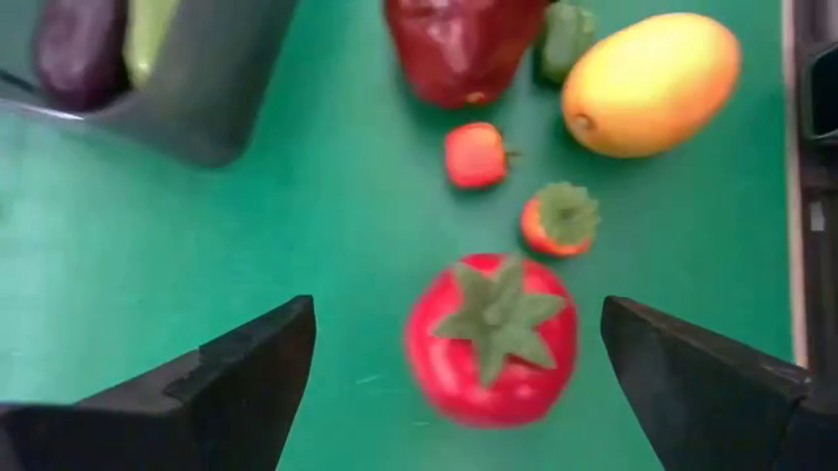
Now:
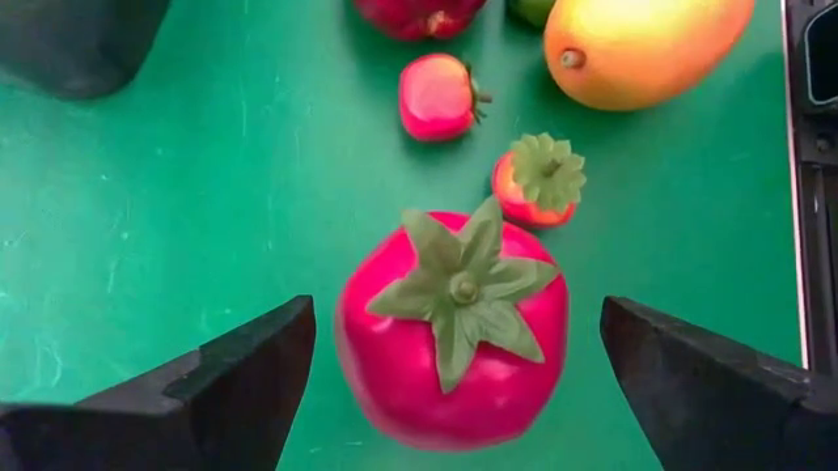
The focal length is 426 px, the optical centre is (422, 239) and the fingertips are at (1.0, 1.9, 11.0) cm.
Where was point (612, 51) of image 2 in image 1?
[617, 116]
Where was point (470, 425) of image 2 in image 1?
[504, 411]
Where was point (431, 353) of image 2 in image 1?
[474, 362]
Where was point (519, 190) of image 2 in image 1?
[542, 230]
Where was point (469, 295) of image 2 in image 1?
[499, 320]
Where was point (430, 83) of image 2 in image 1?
[468, 148]
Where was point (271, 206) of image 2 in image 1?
[347, 238]
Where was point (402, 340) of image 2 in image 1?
[453, 353]
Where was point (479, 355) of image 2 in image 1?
[508, 362]
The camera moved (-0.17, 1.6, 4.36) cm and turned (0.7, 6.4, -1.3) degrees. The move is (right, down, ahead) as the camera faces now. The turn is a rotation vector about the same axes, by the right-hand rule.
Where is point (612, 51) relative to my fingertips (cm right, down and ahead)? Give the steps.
In image 1: (617, 116)
Lens distortion: small
With the camera's turn undone = (617, 116) rotated by (-0.7, -6.4, 1.3) degrees = (564, 131)
Disparity in y = 131 - 51 = 80 px
Pixels from centre = 131 - 239 = -108 px
Depth = (focal length * move down - pixels from centre * move ahead) / disparity = (426 * 1.6 - (-108) * 4.36) / 80 = (681.6 - (-470.88)) / 80 = 1152.48 / 80 = 14.4 cm
Right of the camera = (x - centre x) * depth / focal length = (612 - 422) * 14.4 / 426 = 6.4 cm
Down from the camera = (y - centre y) * depth / focal length = (51 - 239) * 14.4 / 426 = -6.4 cm
Offset = (right, down, depth) - fingertips = (6.4, -6.4, 14.4) - (1.0, 1.9, 11.0) = (5.4, -8.3, 3.4) cm
Between the fingers? no
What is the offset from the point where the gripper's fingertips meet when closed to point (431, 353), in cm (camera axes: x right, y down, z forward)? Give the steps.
In image 1: (474, 362)
Lens distortion: small
With the camera's turn undone = (474, 362) rotated by (-0.7, -6.4, 1.3) degrees = (423, 367)
Disparity in y = 367 - 353 = 14 px
Pixels from centre = 367 - 239 = 128 px
Depth = (focal length * move down - pixels from centre * move ahead) / disparity = (426 * 1.6 - 128 * 4.36) / 14 = (681.6 - 558.08) / 14 = 123.52 / 14 = 8.8 cm
Right of the camera = (x - centre x) * depth / focal length = (431 - 422) * 8.8 / 426 = 0.2 cm
Down from the camera = (y - centre y) * depth / focal length = (353 - 239) * 8.8 / 426 = 2.4 cm
Offset = (right, down, depth) - fingertips = (0.2, 2.4, 8.8) - (1.0, 1.9, 11.0) = (-0.8, 0.5, -2.2) cm
Between the fingers? yes
